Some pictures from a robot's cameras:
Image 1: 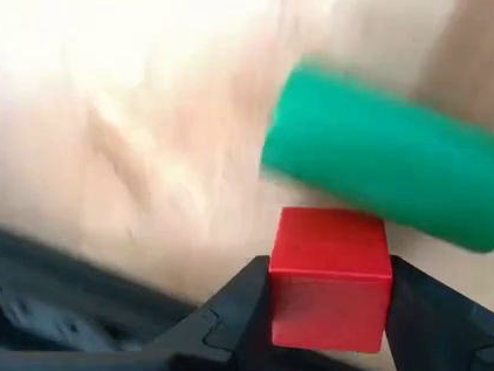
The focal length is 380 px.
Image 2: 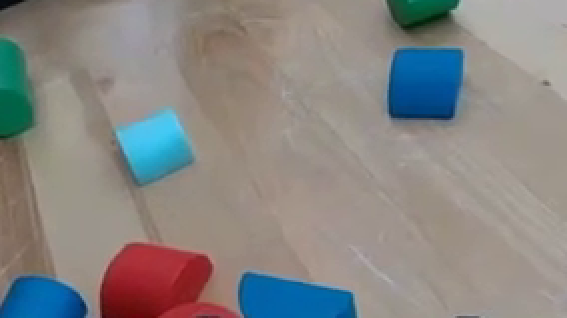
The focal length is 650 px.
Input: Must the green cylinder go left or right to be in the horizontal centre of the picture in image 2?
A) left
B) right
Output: B) right
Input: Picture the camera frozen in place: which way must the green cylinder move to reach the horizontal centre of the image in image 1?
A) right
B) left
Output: B) left
